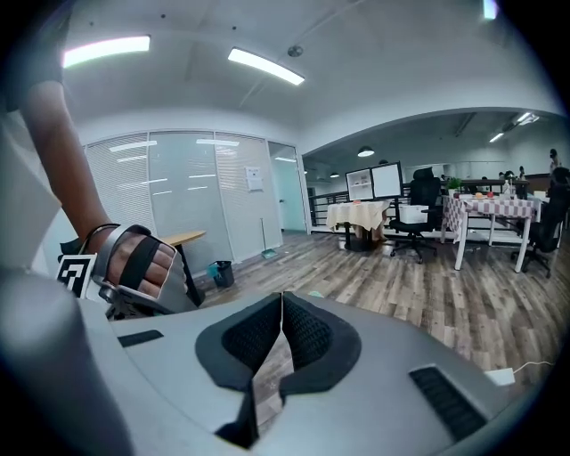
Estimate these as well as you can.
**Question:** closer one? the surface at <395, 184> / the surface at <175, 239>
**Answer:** The surface at <175, 239> is closest.

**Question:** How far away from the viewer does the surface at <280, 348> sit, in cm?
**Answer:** About 70 centimeters from the camera.

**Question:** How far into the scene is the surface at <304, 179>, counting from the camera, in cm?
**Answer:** It's roughly 337 centimeters from the lens.

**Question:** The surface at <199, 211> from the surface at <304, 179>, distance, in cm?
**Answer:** About 257 centimeters apart.

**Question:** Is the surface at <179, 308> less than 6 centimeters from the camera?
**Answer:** no

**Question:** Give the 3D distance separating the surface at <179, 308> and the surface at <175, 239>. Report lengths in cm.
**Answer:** Roughly 132 centimeters in a straight line.

